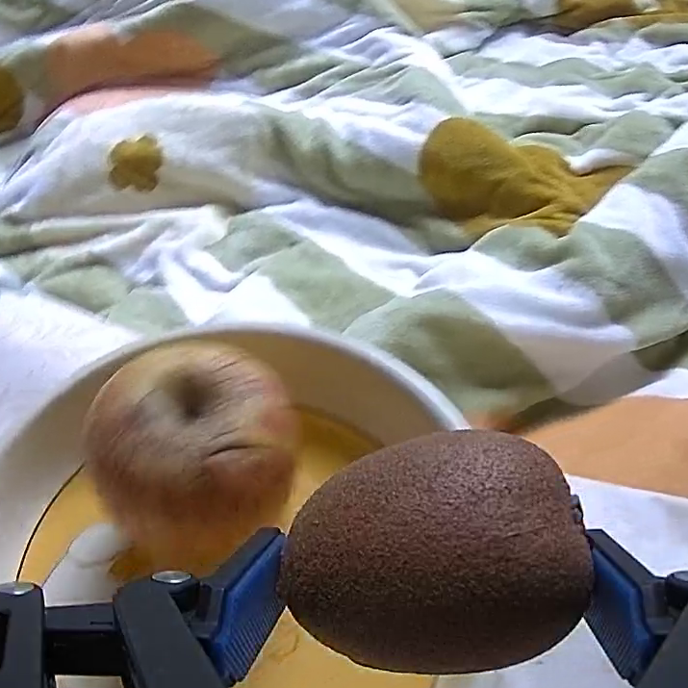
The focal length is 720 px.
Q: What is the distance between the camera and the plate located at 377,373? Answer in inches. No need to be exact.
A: Depth: 10 inches.
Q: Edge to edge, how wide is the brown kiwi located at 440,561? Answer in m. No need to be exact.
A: Looks like 0.05 metres.
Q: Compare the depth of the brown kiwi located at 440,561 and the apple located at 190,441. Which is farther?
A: Looks like the apple.
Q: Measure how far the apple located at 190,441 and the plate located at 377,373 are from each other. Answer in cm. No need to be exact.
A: Around 7 centimetres.
